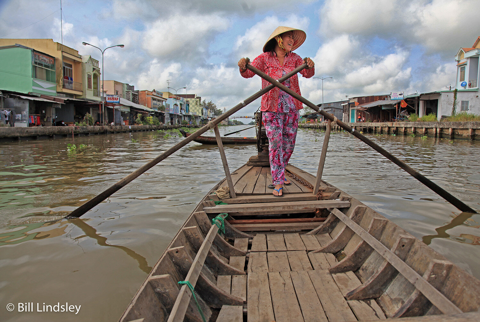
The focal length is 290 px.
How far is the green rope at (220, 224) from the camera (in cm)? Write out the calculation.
Edge pixels: (220, 213), (220, 234)
Real size ≈ 18.8 cm
Size in pixels = 234 - 213 = 21 px
Depth = focal length · real size / size in pixels = 290 · 18.8 / 21 = 259.6 cm
